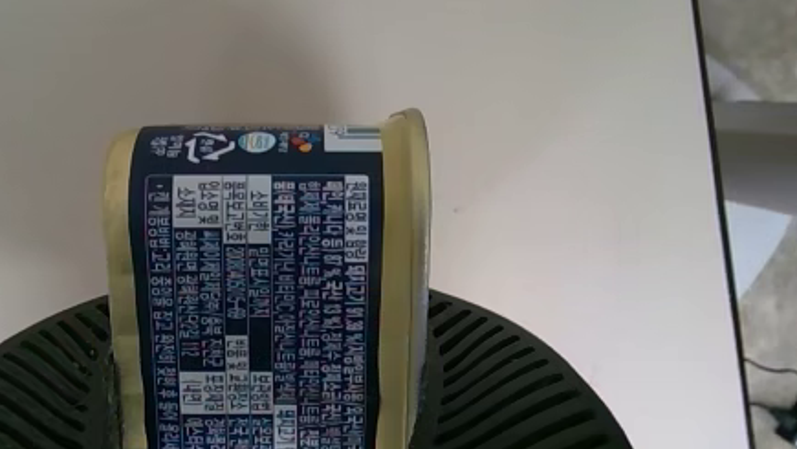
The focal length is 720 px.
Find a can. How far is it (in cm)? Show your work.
Location: (266, 244)
Opposite edges: (118, 367), (422, 367)
Size in pixels = 422 - 118 = 304 px
Actual size ≈ 4.5 cm
Depth = focal length × actual size / size in pixels = 720 × 4.5 / 304 = 10.7 cm
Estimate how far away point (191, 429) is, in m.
0.11
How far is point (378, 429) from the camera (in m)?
0.11
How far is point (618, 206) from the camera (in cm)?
19.1
